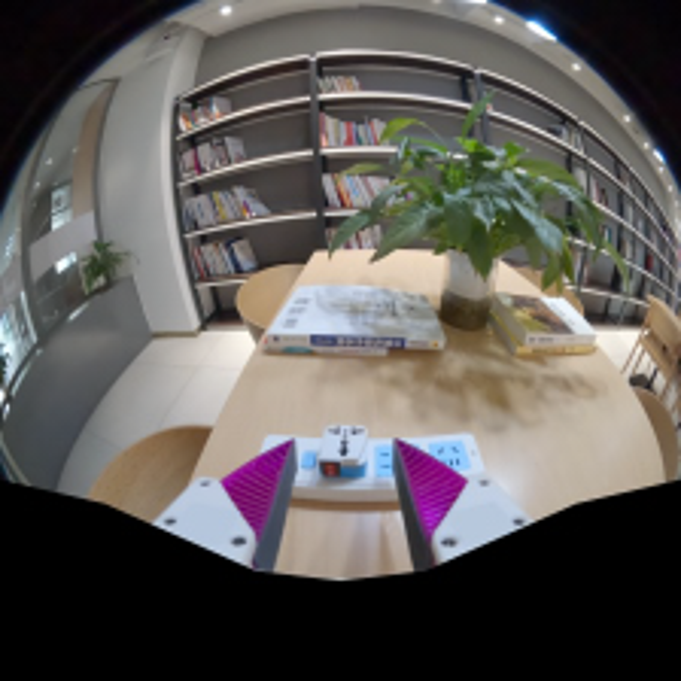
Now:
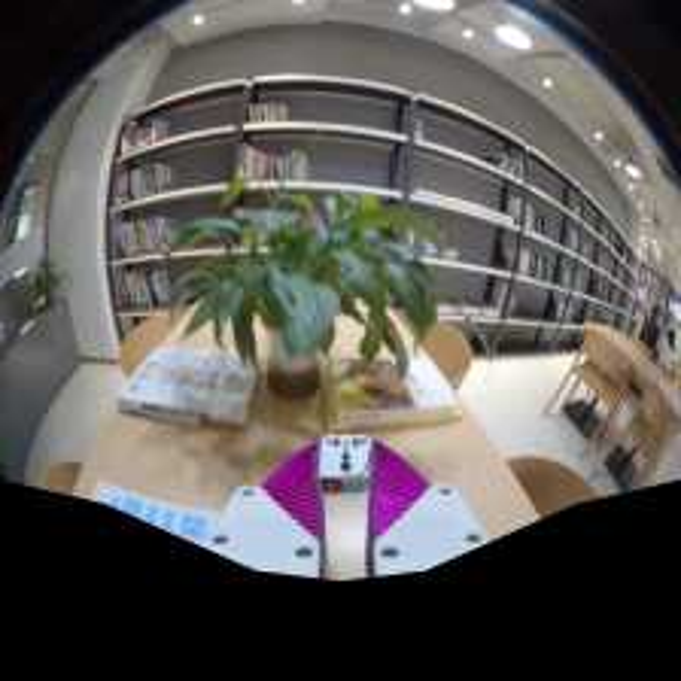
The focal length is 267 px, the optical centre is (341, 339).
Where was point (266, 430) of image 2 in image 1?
[460, 355]
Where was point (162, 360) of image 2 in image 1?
[315, 296]
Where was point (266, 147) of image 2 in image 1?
[343, 116]
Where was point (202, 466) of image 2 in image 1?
[411, 395]
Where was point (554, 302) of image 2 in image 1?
[619, 274]
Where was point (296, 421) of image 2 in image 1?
[483, 347]
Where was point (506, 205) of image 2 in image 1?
[572, 175]
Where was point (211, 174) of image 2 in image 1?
[288, 143]
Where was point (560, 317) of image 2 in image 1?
[625, 290]
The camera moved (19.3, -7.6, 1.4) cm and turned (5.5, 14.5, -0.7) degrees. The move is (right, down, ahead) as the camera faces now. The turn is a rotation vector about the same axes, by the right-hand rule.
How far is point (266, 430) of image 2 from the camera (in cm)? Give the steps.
Same point in image 1: (460, 355)
Lens distortion: too large to triangulate
Estimated depth ≈ 37.7 cm
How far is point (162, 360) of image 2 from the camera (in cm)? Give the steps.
Same point in image 1: (315, 296)
Lens distortion: too large to triangulate
Estimated depth ≈ 44.4 cm
